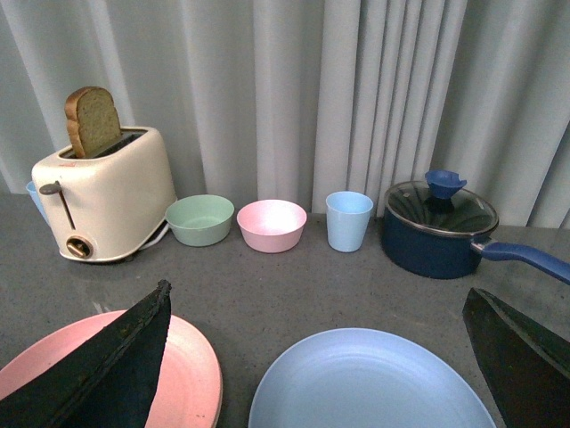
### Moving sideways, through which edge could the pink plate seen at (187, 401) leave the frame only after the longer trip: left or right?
Right.

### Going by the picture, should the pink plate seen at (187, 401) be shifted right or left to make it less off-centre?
Right.

